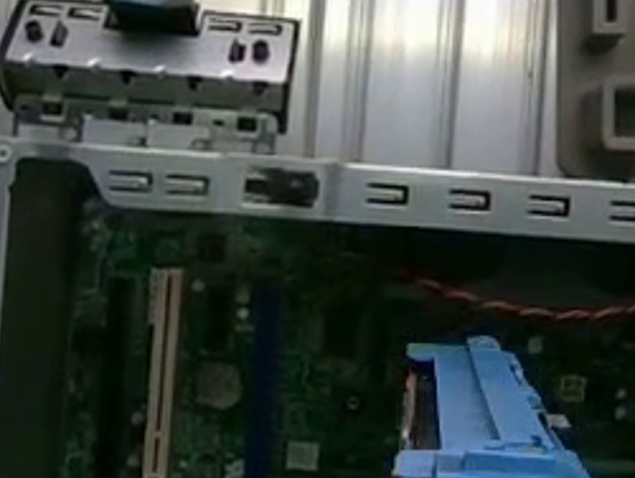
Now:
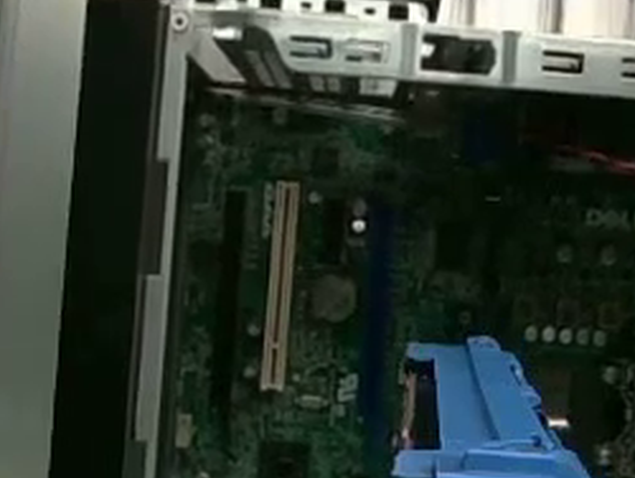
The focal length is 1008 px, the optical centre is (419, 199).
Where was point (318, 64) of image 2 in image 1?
[139, 199]
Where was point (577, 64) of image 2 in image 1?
[402, 196]
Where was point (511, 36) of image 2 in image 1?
[333, 170]
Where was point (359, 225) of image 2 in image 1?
[243, 312]
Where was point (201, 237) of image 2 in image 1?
[87, 323]
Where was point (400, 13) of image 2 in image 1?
[248, 125]
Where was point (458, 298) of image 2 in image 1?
[345, 383]
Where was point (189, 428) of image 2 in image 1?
out of view
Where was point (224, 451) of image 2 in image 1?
out of view
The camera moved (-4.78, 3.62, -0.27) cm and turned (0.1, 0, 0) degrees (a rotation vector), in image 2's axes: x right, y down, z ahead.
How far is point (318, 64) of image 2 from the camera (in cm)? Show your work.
Match in image 1: (139, 199)
Lens distortion: small
With the camera's turn undone = (139, 199) rotated by (-0.1, 0, 0) degrees = (139, 201)
Parallax in x = 139 - 318 = -179 px
Pixels from centre = 139 - 419 = -280 px
Depth = (focal length × move right - pixels from centre × move ahead) / parallax = (1008 × (-4.78) - (-280) × (-0.27)) / (-179) = (-4818.24 - 75.6) / (-179) = -4893.84 / (-179) = 27.3 cm
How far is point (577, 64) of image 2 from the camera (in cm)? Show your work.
Match in image 1: (402, 196)
Lens distortion: small
With the camera's turn undone = (402, 196) rotated by (-0.1, 0, 0) degrees = (402, 198)
Parallax in x = 402 - 577 = -175 px
Pixels from centre = 402 - 419 = -17 px
Depth = (focal length × move right - pixels from centre × move ahead) / parallax = (1008 × (-4.78) - (-17) × (-0.27)) / (-175) = (-4818.24 - 4.59) / (-175) = -4822.83 / (-175) = 27.6 cm
